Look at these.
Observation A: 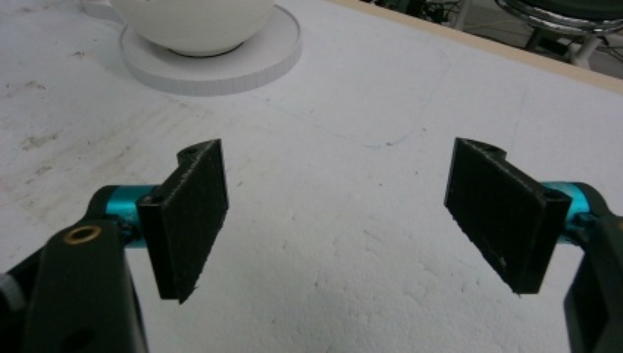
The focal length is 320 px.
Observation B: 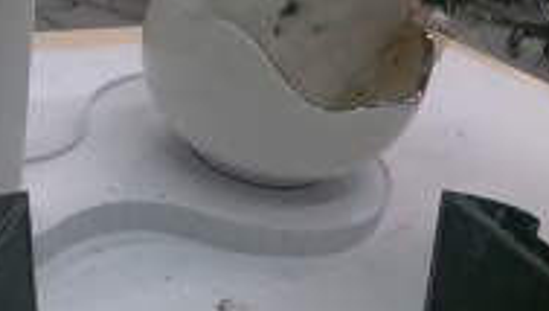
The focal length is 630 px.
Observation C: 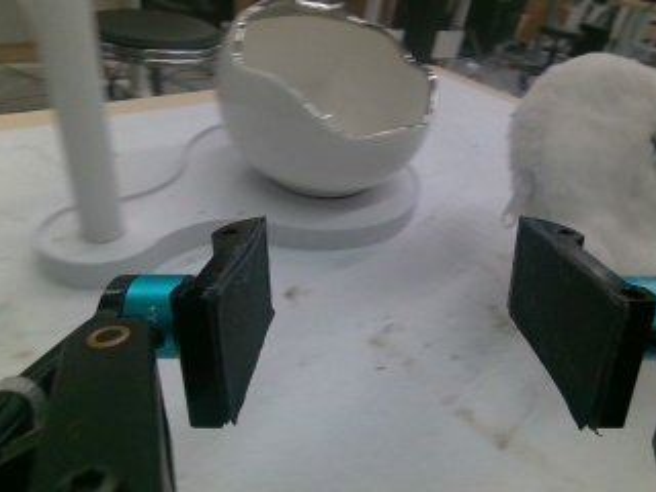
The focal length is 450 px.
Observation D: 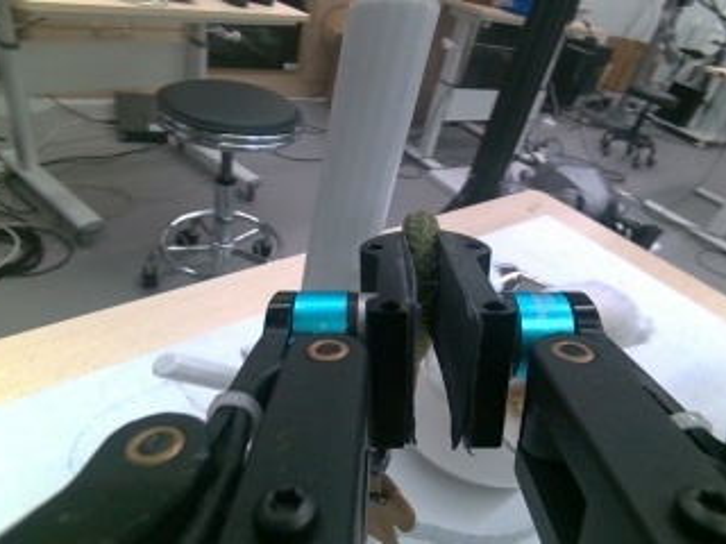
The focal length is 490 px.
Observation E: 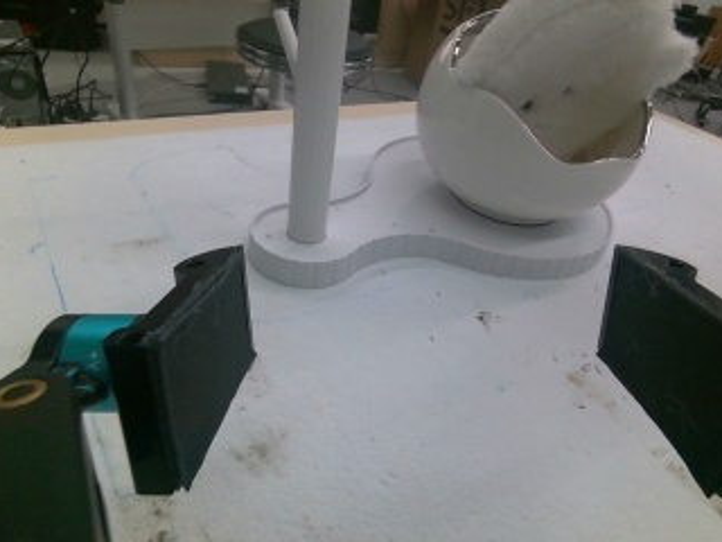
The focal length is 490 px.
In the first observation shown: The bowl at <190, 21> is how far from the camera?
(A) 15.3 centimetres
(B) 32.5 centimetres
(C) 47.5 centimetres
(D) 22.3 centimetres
(D)

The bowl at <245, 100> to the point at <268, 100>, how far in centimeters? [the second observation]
1.0 centimetres

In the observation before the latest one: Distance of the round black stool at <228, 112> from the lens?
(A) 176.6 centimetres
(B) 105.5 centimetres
(B)

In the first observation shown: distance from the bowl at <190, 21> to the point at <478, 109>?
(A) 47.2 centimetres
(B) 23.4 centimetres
(B)

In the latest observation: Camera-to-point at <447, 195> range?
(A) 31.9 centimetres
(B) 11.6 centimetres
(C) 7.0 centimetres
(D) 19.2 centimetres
(A)

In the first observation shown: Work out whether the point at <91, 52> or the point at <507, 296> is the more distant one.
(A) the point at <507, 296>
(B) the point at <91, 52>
(B)

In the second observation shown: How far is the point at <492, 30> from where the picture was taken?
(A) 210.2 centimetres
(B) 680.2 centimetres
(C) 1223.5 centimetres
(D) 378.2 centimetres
(D)

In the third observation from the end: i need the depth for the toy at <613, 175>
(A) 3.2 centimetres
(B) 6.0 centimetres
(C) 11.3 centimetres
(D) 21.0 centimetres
(D)

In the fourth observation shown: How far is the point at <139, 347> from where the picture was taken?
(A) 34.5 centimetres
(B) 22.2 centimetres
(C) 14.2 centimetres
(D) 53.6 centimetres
(A)

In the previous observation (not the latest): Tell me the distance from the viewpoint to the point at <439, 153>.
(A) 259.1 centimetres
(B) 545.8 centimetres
(A)

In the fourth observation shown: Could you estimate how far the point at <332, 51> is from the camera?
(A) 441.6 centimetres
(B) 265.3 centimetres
(B)

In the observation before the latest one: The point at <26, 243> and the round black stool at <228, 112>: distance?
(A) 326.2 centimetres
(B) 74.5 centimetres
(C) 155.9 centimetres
(B)

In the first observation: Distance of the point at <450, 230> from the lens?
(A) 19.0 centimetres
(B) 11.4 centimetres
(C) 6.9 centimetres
(A)

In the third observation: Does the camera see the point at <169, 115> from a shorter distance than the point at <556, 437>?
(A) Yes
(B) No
(B)

